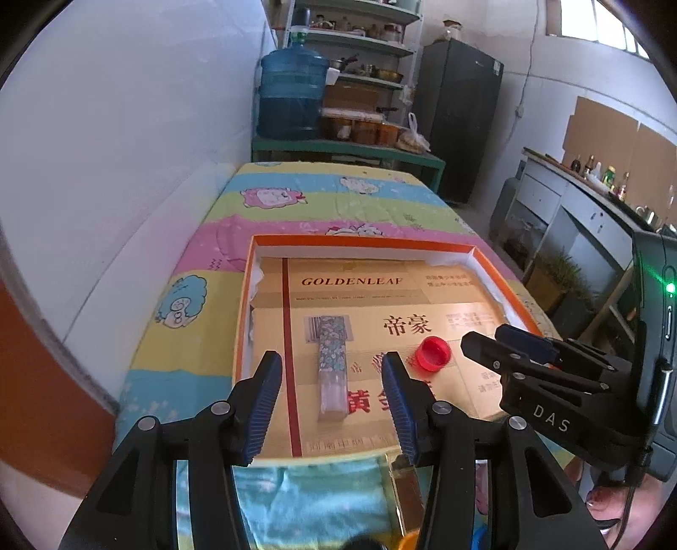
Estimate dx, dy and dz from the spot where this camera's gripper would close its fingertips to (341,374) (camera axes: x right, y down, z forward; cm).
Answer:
(0.6, 2.5, 4.6)

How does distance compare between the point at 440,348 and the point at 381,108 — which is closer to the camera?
the point at 440,348

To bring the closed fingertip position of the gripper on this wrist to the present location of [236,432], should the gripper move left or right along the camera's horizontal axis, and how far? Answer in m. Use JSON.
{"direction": "left", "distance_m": 0.030}

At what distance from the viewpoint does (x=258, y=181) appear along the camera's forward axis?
51.3 cm

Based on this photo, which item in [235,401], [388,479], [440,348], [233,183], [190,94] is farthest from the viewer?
[233,183]

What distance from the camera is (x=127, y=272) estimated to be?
0.176 metres

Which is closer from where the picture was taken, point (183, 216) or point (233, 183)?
point (183, 216)

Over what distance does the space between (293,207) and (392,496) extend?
1.370 ft

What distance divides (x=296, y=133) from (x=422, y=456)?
3.470ft

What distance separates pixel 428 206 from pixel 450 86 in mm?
1755

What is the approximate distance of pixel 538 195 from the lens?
102.0 centimetres

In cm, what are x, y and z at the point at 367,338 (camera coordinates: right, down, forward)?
(2.9, 4.3, 22.5)

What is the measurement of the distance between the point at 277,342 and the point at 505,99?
2638 millimetres

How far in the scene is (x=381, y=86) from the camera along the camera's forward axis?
1688 millimetres

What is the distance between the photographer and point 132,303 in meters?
0.183

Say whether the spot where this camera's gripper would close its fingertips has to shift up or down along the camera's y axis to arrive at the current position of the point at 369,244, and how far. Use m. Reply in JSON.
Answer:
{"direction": "up", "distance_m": 0.089}

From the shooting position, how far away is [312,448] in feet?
0.500

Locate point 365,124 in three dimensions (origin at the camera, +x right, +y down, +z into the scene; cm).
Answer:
(13.5, -69.1, 92.9)

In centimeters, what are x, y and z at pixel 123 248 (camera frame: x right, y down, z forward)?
(-17.9, -3.6, 16.7)

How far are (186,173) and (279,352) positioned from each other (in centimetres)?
28.0

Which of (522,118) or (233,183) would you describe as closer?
(233,183)

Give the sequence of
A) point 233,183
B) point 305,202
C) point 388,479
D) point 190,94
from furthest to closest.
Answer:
1. point 233,183
2. point 305,202
3. point 190,94
4. point 388,479

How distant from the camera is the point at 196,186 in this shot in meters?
0.340

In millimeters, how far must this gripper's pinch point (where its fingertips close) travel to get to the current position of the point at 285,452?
82

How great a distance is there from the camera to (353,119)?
2.986ft

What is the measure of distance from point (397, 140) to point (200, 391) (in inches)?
46.19

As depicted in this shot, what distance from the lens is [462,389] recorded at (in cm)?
19.8
